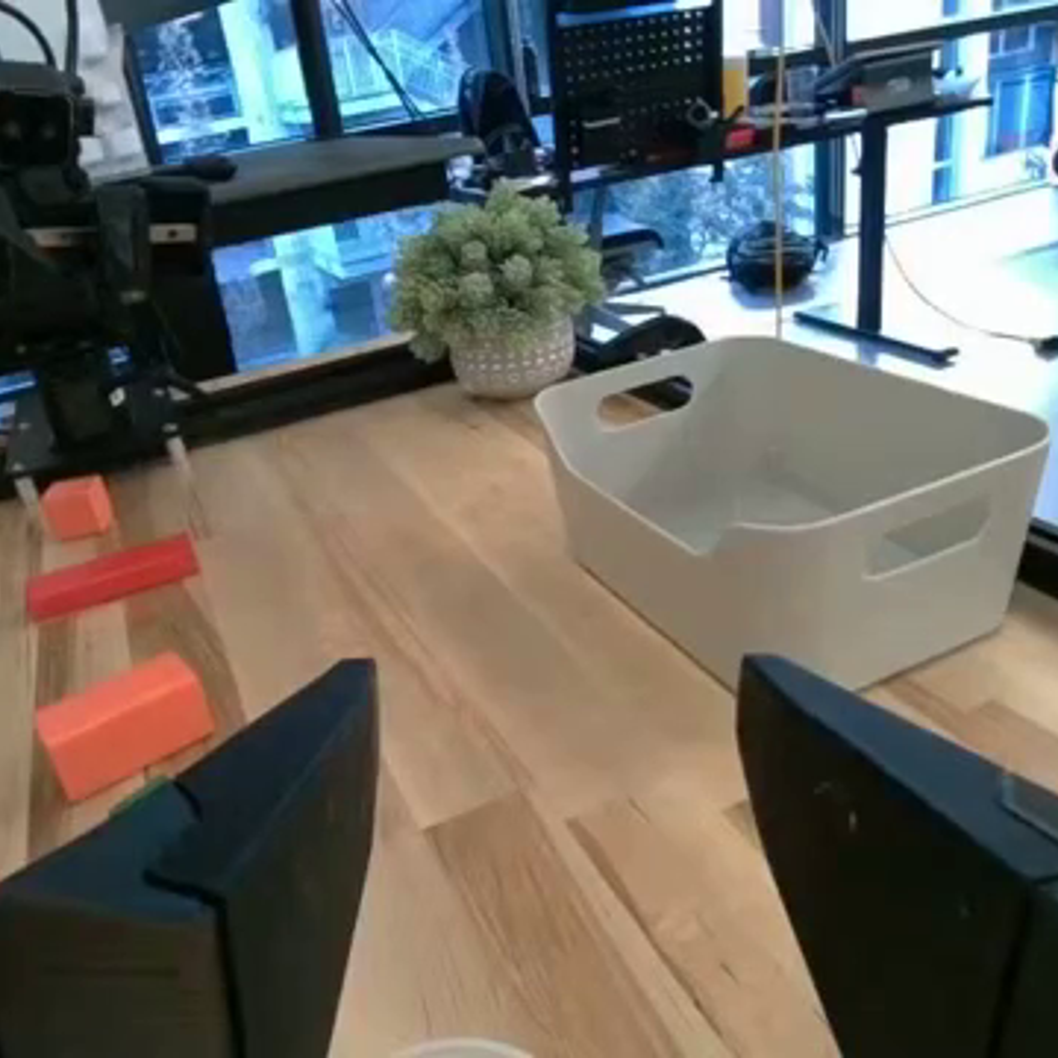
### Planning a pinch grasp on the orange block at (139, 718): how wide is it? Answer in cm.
Approx. 3.7 centimeters

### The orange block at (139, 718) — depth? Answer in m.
Approx. 0.373 meters

